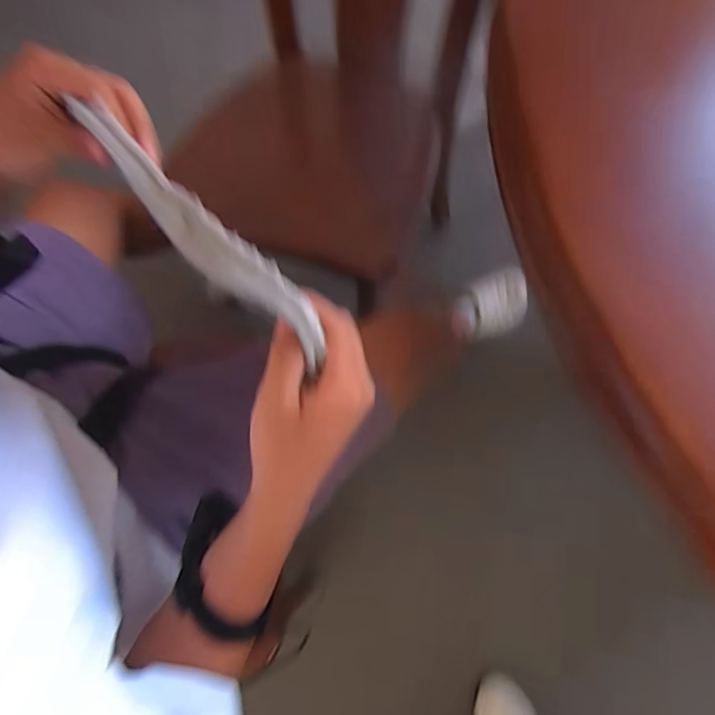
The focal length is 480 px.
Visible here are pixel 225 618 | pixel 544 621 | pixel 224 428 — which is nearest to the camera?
pixel 225 618

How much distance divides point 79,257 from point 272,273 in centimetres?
49.3

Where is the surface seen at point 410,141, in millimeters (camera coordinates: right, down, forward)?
(109, -441, 991)

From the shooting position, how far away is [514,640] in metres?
1.173

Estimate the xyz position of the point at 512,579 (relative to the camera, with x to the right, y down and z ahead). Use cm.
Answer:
(40.5, 58.3, 127.2)

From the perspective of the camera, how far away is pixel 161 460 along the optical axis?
19.41 inches

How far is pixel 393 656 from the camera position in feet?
3.877

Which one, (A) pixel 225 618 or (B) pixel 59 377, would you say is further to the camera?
(B) pixel 59 377

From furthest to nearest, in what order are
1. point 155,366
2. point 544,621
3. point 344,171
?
point 544,621, point 344,171, point 155,366

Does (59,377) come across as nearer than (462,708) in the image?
Yes

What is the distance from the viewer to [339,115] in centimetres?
98.0

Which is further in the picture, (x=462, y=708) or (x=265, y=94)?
(x=462, y=708)

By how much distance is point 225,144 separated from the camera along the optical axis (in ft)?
3.406

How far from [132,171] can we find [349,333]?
0.179 meters

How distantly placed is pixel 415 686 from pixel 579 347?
1.049 metres

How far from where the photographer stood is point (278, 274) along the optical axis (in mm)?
297

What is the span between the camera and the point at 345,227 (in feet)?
3.647

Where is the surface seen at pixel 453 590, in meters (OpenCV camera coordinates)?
(0.251, 0.613, 1.275)

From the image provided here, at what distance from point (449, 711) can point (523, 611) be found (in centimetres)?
29.7

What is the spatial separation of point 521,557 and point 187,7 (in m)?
1.831

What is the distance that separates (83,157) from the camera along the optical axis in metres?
0.335

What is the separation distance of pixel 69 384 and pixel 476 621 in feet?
3.680

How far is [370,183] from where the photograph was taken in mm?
1050
